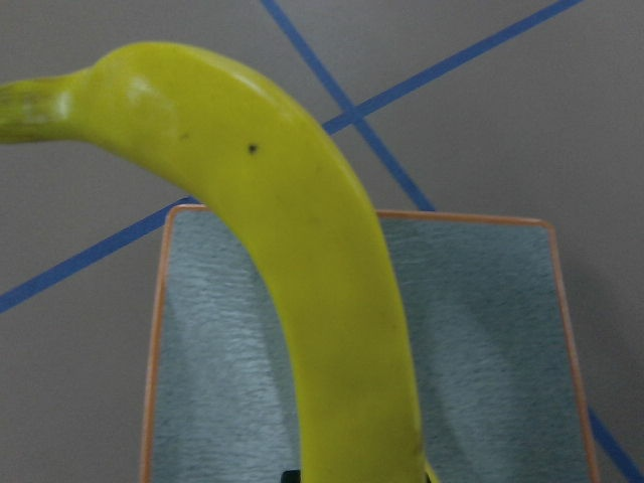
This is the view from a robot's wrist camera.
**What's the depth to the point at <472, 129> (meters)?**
0.317 m

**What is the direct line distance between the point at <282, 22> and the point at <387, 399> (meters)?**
0.293 m

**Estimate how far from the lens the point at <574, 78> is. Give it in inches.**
13.1 in

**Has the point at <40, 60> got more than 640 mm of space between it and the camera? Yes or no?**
No

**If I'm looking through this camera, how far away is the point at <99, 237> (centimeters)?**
28.2 cm

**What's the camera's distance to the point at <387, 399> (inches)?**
4.6 in

